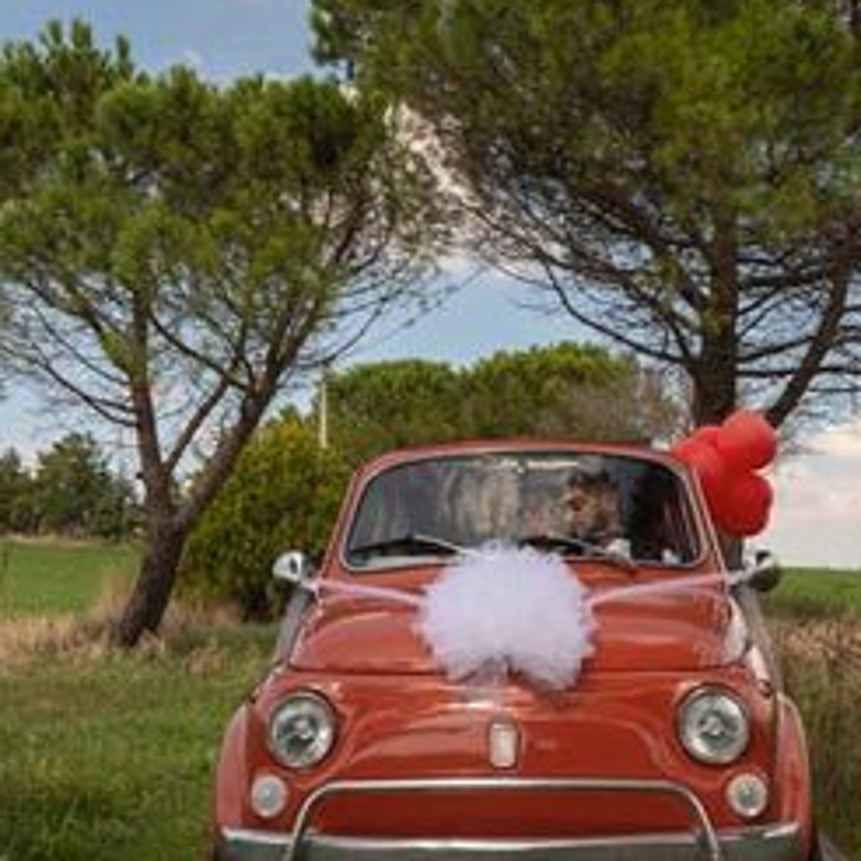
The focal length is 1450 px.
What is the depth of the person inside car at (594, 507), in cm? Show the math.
Endpoints: (591, 466), (602, 555)
True size: about 34.2 cm
Apparent size = sqrt((602 - 591)^2 + (555 - 466)^2) = 90 px
Distance from the camera = focal length * true size / apparent size = 1450 * 34.2 / 90 = 551.0 cm
